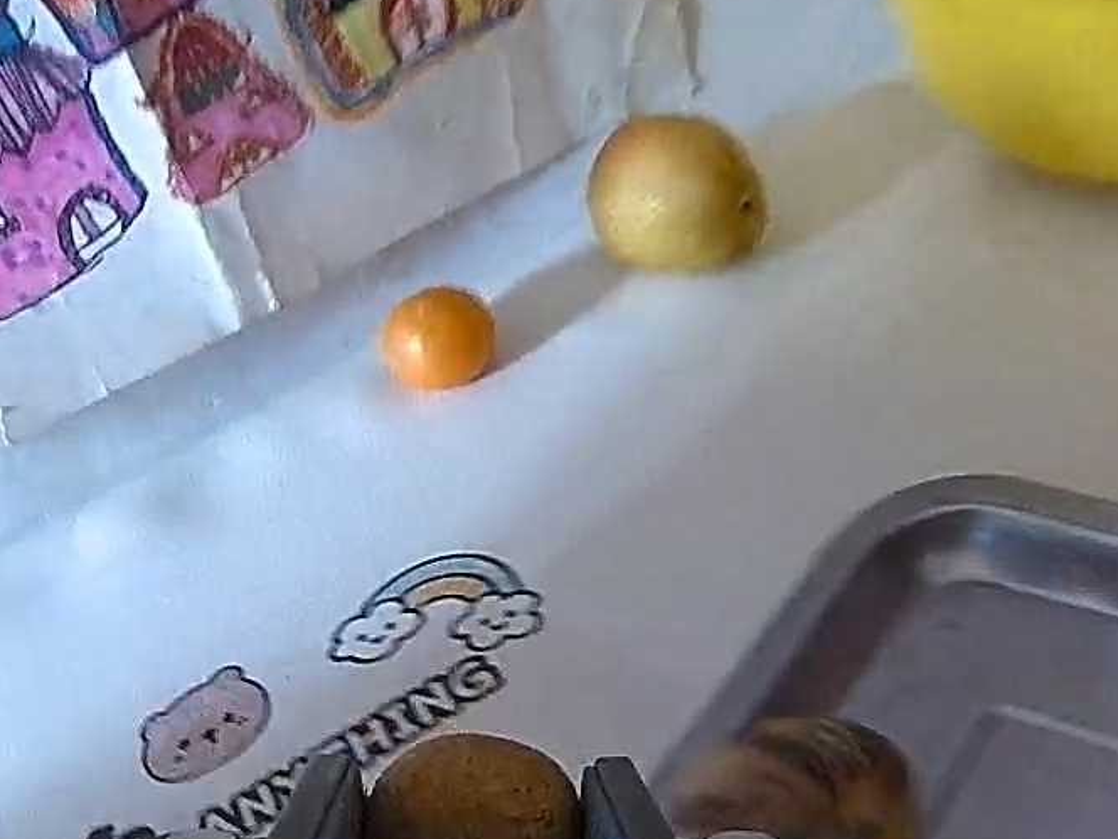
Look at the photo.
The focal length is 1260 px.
1. If someone denied that the yellow-green round fruit near [677, 192] is farther from the camera than the small brown round fruit near [475, 833], would they be wrong or right?
wrong
2. Suppose the yellow-green round fruit near [677, 192] leans over sideways onto the small brown round fruit near [475, 833]. Which side of the yellow-green round fruit near [677, 192] should be propped, left or right, camera's view?
left
3. With fake shallow focus locked on the nearest part of the scene, which of the small brown round fruit near [475, 833] or the small orange citrus fruit near [441, 336] would look softer?
the small orange citrus fruit
4. Sweeping a sheet leftward across the whole view, which ends up covered first: the small orange citrus fruit near [441, 336] or the yellow-green round fruit near [677, 192]?
the yellow-green round fruit
